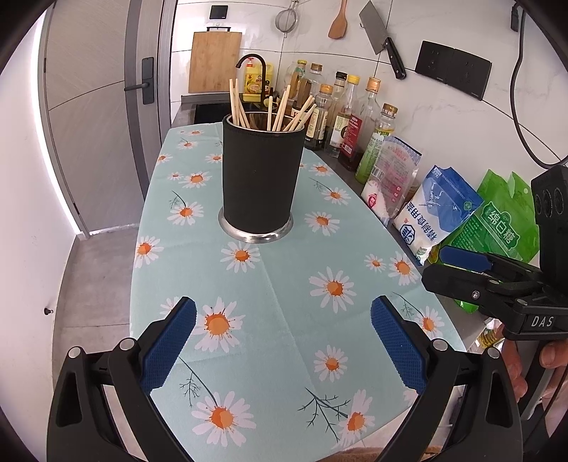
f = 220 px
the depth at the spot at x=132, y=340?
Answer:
It's about 64 mm away.
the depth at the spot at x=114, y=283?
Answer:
It's about 1074 mm away.
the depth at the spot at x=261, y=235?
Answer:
It's about 319 mm away.
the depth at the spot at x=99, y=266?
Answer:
It's about 1118 mm away.
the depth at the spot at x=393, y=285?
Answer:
It's about 298 mm away.
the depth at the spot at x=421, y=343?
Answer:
It's about 67 mm away.
